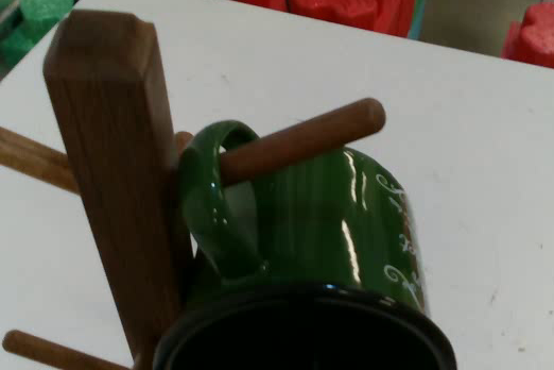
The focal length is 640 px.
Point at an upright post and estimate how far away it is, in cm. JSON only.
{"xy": [118, 160], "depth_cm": 15.6}
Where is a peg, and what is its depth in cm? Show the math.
Pixel: (301, 141)
Opposite edges: (221, 172), (383, 110)
Size in pixels = √((383 − 221)² + (172 − 110)²) = 173 px
True size ≈ 4.5 cm
Depth = focal length × true size / size in pixels = 640 × 4.5 / 173 = 16.6 cm
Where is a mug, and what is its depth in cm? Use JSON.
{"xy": [319, 246], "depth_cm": 17.8}
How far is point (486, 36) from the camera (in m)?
1.587
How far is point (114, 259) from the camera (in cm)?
18.6
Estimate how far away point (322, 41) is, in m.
0.696
